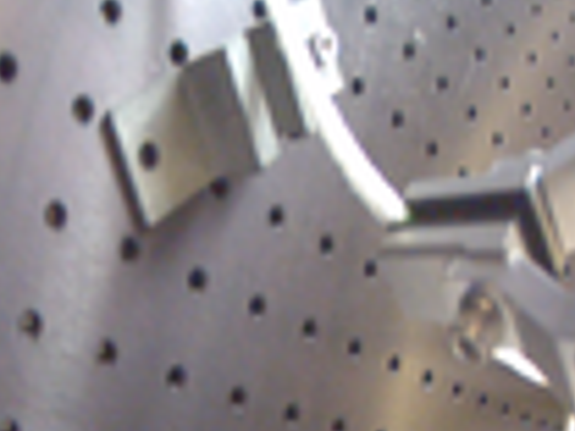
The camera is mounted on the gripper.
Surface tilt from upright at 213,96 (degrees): 1
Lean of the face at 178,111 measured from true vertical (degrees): 89
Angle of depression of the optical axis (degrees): 53
